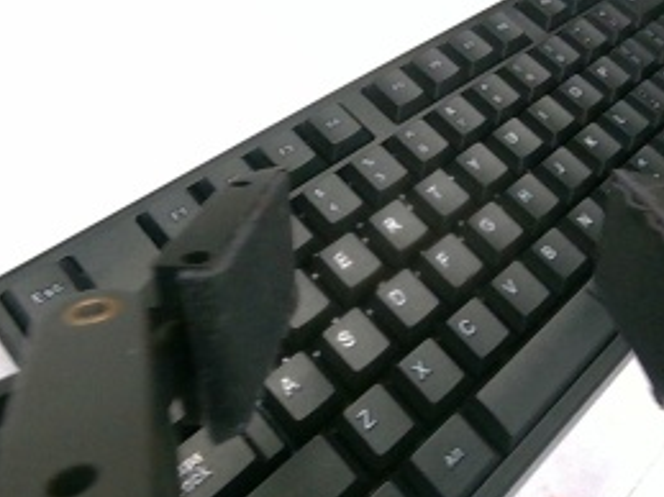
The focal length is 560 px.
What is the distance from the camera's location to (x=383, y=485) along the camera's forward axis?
131 mm

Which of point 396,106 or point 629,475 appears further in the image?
point 396,106

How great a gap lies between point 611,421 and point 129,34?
223 mm

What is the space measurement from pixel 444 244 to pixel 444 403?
0.05 metres

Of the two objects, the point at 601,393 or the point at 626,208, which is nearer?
the point at 626,208

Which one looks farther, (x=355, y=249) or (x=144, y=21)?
(x=144, y=21)

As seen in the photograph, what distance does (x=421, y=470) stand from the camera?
13.2cm

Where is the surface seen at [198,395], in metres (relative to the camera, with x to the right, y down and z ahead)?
(-0.019, 0.022, 0.084)

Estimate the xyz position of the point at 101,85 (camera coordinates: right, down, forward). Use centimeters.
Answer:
(-8.2, -5.9, 21.5)

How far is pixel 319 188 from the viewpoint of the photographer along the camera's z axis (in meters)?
0.17

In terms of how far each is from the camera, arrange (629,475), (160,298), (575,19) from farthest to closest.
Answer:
1. (575,19)
2. (629,475)
3. (160,298)

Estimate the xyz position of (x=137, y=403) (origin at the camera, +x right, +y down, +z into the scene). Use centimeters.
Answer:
(-2.1, 1.7, 6.3)

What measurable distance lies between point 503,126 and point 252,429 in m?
0.12

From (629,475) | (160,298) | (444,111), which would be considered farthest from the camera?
(444,111)

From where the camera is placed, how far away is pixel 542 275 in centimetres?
16.2

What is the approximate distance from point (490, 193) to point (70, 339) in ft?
0.45

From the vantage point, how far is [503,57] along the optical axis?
0.21 meters

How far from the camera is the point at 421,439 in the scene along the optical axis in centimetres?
13.9

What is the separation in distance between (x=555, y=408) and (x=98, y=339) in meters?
0.12

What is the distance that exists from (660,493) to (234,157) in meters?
0.16

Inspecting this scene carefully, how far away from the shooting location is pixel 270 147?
176 millimetres

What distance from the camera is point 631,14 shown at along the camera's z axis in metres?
0.22

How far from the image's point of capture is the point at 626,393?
162 mm
